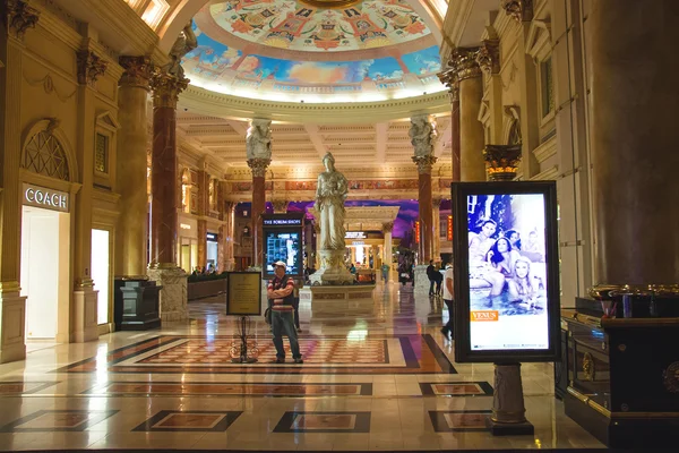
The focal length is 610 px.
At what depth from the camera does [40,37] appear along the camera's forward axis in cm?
927

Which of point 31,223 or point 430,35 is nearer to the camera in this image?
point 31,223

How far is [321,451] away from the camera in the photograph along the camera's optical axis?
13.2 ft

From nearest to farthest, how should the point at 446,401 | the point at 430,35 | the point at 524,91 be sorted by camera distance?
the point at 446,401 < the point at 524,91 < the point at 430,35

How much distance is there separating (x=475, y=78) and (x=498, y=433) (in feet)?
31.0

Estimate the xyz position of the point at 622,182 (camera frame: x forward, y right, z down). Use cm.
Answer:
(432, 200, -31)

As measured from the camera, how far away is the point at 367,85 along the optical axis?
23.4 meters

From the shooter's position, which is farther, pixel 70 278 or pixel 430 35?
pixel 430 35

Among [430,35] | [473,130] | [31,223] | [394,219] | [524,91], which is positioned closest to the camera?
[524,91]

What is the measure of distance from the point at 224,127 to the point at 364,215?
39.9 ft

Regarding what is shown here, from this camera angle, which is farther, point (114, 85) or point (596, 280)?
point (114, 85)

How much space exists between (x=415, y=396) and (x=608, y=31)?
3.44m

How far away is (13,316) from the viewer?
8.20 m

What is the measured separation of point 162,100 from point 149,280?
4.20 m

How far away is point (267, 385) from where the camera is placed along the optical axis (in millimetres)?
6238

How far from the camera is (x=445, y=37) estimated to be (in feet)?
41.4

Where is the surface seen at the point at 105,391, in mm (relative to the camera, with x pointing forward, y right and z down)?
(6055, -2308, 1627)

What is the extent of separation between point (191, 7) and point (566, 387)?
11.2 meters

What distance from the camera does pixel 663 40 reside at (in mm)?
4324

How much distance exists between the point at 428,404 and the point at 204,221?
25.3 metres

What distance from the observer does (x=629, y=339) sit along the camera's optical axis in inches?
159

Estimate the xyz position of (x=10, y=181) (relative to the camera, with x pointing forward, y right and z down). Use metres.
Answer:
(8.27, -4.44, -0.60)

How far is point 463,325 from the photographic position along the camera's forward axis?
4281mm
